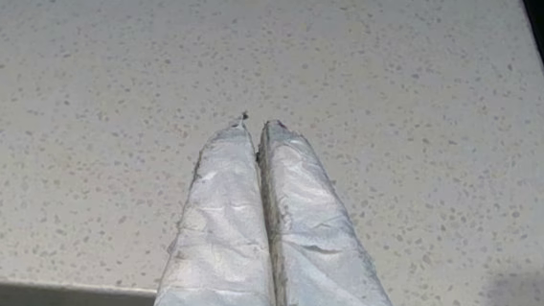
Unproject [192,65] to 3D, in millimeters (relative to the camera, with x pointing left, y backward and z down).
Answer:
(53, -409, -57)

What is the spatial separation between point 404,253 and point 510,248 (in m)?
0.058

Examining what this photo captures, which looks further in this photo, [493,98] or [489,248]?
[493,98]

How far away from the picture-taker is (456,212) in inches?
14.20

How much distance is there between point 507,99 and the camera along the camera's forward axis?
416 mm

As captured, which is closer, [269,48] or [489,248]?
[489,248]

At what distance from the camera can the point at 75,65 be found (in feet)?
1.311

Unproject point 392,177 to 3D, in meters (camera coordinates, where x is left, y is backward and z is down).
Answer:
(-0.067, -0.370, 0.014)

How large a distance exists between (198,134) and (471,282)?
6.72 inches

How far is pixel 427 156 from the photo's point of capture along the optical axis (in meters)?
0.382

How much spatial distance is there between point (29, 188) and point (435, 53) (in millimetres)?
276

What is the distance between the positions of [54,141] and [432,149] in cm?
22.5

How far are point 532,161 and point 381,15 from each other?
0.470 ft

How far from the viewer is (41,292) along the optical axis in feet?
1.025

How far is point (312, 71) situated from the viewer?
0.416 m

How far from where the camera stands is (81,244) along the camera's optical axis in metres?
0.324

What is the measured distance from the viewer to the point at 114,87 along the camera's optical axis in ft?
1.283

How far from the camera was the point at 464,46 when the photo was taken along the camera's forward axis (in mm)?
442

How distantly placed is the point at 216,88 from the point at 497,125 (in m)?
0.174

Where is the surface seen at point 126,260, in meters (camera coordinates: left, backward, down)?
(0.077, -0.321, 0.056)
